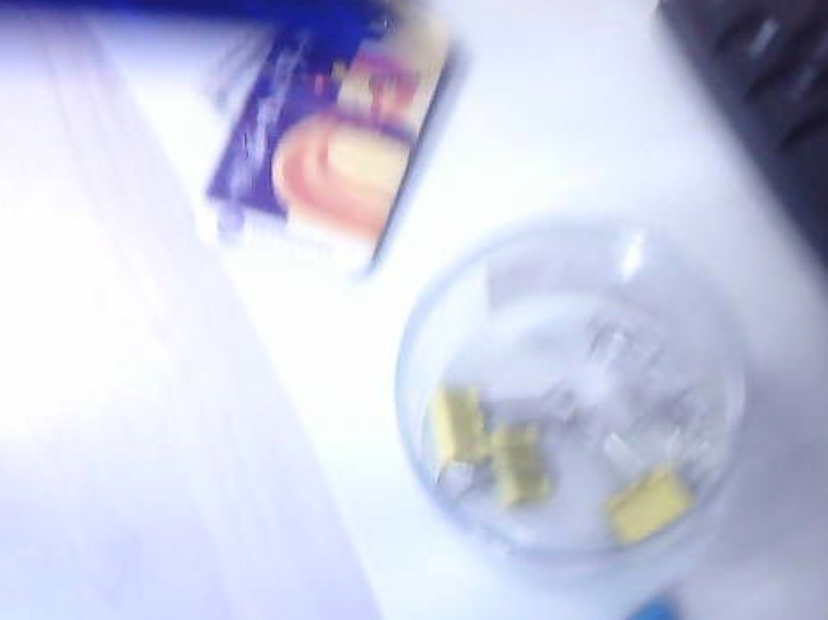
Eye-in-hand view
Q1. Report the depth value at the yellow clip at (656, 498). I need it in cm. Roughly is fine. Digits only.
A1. 27

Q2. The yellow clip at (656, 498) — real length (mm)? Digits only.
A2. 29

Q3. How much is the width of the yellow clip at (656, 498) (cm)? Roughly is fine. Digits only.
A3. 2

